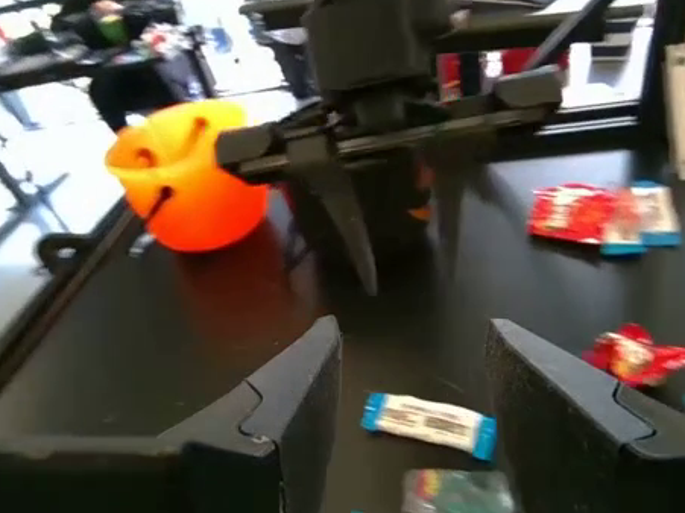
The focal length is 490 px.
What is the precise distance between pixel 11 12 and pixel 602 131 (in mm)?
3582

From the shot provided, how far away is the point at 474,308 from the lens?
0.446m

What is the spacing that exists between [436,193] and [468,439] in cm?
18.9

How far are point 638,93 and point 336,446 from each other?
556 millimetres

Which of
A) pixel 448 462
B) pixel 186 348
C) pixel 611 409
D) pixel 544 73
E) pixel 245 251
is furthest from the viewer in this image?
pixel 245 251

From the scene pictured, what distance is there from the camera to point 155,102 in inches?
94.84

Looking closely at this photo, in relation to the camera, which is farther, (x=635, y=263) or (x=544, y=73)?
(x=635, y=263)

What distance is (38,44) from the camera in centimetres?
206.8

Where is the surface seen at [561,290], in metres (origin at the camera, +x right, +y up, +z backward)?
(0.199, -0.031, -0.440)

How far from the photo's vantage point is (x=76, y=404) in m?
0.462

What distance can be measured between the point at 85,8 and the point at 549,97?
2.461 m

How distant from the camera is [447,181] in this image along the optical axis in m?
0.257

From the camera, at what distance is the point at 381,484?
341 mm

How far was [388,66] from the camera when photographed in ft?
0.693

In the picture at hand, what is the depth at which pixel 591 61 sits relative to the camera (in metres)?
2.789

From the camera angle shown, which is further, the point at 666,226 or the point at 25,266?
the point at 25,266

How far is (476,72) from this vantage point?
1.485m

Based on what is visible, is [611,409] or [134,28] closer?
[611,409]

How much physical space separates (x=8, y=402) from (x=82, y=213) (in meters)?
2.410

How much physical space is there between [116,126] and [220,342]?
251.1 centimetres

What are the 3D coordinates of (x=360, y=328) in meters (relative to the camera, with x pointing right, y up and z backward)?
(0.017, -0.067, -0.458)

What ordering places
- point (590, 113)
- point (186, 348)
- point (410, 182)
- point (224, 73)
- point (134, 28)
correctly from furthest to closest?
point (224, 73) → point (134, 28) → point (590, 113) → point (186, 348) → point (410, 182)

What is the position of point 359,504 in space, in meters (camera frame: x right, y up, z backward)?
(0.012, -0.170, -0.334)
